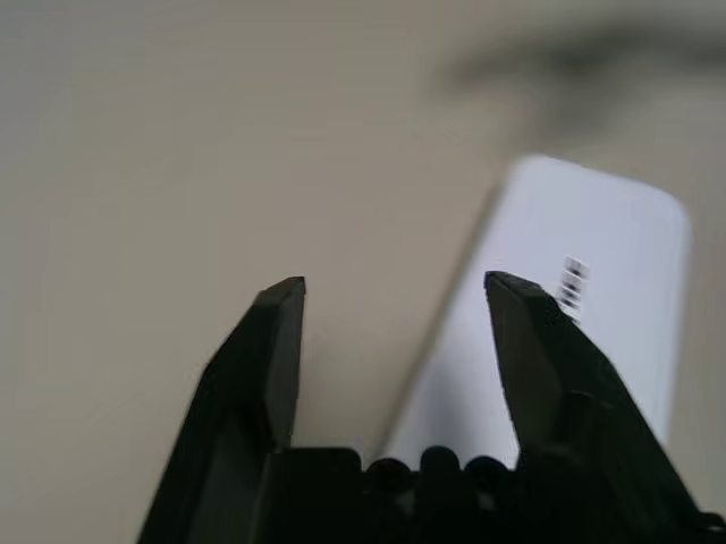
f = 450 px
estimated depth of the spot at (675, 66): 336 mm.
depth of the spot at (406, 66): 336 mm.
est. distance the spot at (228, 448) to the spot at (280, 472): 12 mm.
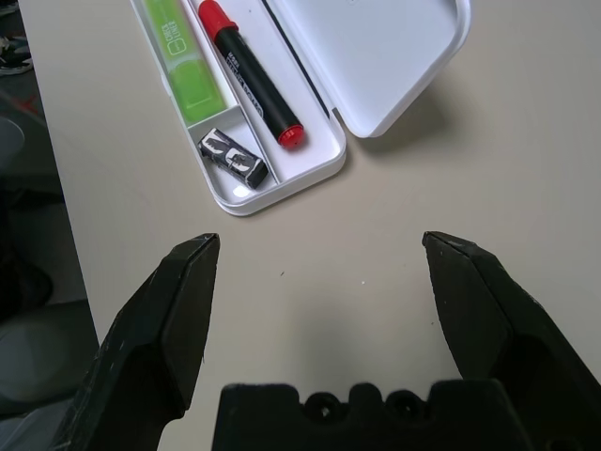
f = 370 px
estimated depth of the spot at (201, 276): 107 mm.
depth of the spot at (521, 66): 229 mm.
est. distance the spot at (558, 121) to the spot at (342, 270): 156 mm.
